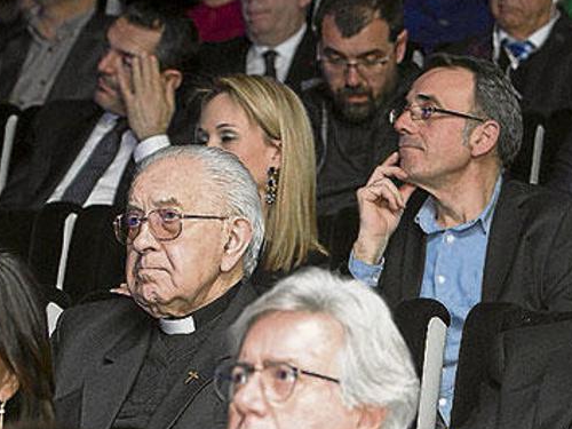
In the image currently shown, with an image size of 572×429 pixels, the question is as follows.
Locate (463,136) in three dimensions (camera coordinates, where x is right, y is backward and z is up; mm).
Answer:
(477, -10134, 209)

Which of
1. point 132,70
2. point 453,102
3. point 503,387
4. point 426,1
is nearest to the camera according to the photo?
point 503,387

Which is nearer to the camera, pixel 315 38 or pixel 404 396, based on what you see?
pixel 404 396

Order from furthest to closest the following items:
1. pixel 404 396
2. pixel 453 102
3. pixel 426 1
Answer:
pixel 426 1 > pixel 453 102 > pixel 404 396

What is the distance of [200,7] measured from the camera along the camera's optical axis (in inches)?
617

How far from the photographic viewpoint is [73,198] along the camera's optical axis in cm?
1266

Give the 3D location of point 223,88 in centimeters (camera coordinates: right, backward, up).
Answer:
(-17, -1036, 35)

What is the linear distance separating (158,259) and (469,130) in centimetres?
201

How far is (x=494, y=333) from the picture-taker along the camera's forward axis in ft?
28.0

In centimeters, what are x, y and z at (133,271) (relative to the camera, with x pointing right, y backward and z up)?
(-34, -844, -13)

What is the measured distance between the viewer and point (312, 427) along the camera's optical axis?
6303mm

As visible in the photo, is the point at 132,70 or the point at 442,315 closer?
the point at 442,315

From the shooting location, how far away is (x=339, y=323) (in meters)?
6.42

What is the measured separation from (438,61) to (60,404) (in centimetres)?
271

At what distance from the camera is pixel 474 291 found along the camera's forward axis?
385 inches

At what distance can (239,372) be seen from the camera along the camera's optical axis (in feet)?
21.0

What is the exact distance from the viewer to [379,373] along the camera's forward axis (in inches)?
251

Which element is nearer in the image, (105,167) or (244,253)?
(244,253)

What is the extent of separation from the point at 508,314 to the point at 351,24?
363 centimetres

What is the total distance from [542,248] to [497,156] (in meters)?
0.72

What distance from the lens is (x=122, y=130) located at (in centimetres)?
1277

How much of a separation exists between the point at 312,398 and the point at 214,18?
923cm

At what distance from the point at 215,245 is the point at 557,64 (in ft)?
15.7
